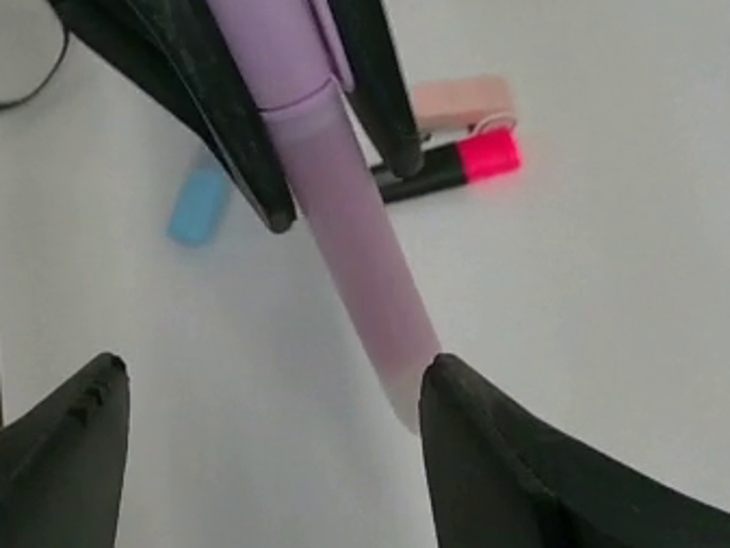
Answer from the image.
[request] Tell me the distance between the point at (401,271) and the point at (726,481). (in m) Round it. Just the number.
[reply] 0.32
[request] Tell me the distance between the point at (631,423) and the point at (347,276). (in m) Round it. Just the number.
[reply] 0.32
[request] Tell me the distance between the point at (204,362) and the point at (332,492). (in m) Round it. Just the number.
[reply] 0.10
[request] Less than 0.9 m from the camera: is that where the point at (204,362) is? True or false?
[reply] true
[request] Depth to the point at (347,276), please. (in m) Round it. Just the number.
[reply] 0.16
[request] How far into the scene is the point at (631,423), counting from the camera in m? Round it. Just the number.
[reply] 0.44
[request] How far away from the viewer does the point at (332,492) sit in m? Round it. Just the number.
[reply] 0.43
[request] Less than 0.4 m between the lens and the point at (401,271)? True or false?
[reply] true
